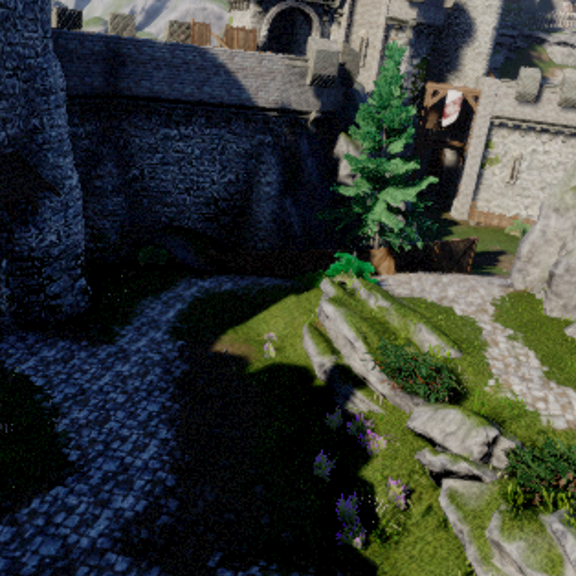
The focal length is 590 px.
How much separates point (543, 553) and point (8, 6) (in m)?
20.6

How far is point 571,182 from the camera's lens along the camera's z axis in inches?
1000

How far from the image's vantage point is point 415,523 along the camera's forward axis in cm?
1444

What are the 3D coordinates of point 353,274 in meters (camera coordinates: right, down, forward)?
(2.53, -0.61, 23.14)

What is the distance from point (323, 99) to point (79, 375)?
754 inches

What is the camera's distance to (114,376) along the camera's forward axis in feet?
63.4

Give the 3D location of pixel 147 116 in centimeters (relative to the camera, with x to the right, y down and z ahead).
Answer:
(-688, -844, 2803)

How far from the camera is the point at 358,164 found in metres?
26.8

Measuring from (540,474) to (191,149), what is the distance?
22154 mm

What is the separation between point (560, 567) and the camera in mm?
11603

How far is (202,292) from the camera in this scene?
26508 millimetres

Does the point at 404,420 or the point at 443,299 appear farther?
the point at 443,299

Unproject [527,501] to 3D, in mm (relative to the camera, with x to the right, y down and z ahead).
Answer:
(5264, 4666, 13403)

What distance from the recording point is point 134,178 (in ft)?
95.7

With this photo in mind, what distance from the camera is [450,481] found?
14321mm

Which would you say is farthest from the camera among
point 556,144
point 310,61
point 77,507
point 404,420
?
point 556,144

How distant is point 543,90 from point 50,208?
36060mm

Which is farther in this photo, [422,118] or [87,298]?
[422,118]

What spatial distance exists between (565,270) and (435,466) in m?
11.3

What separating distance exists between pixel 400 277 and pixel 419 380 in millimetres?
10984

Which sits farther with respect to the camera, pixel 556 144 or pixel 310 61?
pixel 556 144

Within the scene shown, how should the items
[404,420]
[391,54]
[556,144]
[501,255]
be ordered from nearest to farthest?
1. [404,420]
2. [391,54]
3. [501,255]
4. [556,144]

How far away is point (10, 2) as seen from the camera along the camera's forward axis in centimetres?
1789
